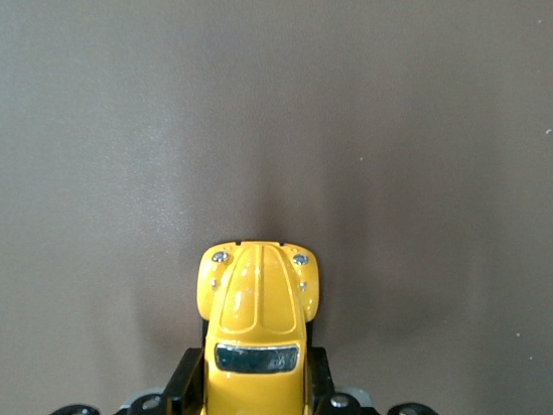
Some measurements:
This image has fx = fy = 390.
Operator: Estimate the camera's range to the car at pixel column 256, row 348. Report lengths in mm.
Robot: 136 mm
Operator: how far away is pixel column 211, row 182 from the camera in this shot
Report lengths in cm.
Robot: 16.2 cm
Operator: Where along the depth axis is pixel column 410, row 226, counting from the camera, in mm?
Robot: 167 mm
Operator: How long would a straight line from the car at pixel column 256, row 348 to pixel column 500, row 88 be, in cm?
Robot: 14.5 cm
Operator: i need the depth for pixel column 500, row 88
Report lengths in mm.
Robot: 165 mm
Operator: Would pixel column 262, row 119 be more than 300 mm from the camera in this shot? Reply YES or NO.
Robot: NO
